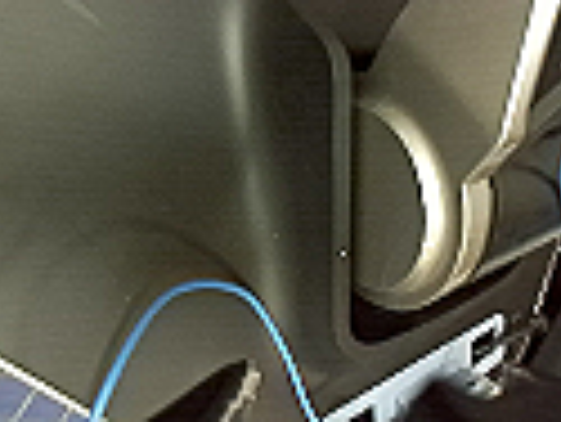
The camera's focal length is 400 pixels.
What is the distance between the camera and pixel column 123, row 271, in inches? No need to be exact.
8 in
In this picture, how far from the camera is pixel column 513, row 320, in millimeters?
380 mm
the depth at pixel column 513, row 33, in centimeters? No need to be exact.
14 cm
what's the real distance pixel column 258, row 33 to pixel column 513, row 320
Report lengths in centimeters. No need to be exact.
36 cm
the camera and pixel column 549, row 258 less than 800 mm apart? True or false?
true
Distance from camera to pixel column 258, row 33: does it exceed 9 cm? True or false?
true
